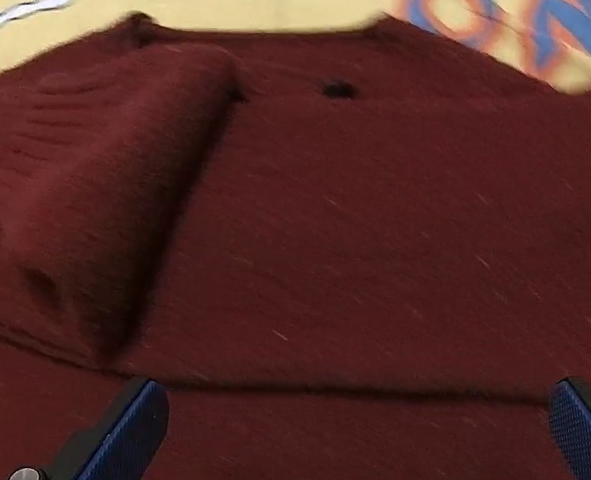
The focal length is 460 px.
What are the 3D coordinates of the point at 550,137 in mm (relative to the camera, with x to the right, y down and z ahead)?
(128, -53, 201)

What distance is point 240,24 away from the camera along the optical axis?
0.292 metres

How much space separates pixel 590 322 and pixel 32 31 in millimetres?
486

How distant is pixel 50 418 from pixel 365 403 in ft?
0.528

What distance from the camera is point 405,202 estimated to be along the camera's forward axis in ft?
0.687

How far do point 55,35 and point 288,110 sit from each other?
258 millimetres

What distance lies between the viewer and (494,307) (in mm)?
186

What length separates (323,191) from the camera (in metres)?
0.218

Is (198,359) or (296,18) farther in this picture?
(296,18)

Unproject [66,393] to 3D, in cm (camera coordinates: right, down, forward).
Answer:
(-12.0, 7.7, 20.4)

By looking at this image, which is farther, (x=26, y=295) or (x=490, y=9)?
(x=490, y=9)

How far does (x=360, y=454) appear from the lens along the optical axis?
0.579 feet

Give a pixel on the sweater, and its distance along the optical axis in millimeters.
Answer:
[371,214], 210 millimeters

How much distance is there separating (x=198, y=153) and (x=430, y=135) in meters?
0.119

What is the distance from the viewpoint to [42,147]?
0.776 ft

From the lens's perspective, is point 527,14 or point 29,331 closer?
point 29,331

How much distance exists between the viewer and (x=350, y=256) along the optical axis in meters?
0.204

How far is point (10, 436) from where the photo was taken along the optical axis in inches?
7.78
